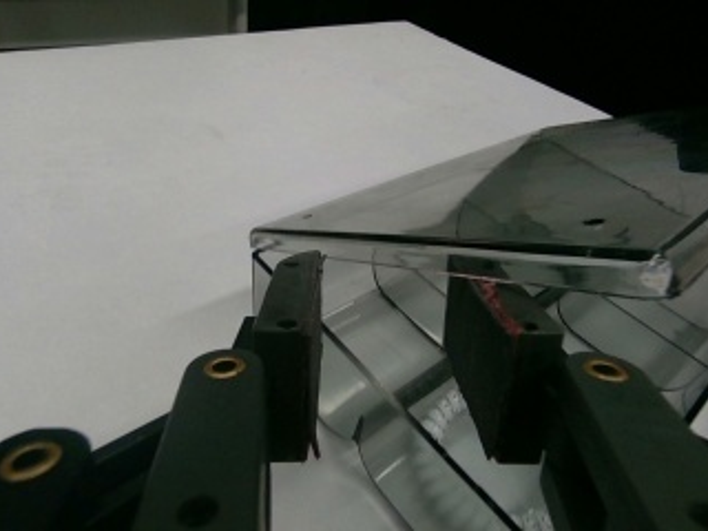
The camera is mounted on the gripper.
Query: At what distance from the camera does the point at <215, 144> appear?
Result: Its depth is about 29.3 cm.
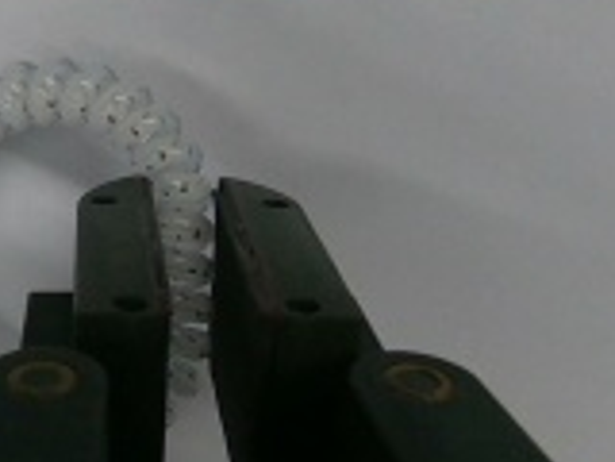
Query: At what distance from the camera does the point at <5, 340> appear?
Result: Its depth is about 11.8 cm.
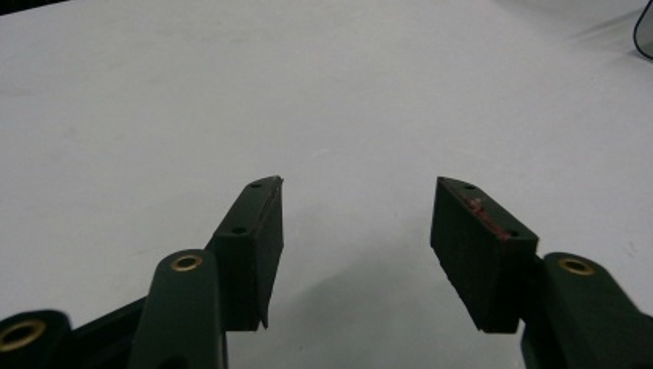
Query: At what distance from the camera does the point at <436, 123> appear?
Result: Its depth is about 17.3 cm.
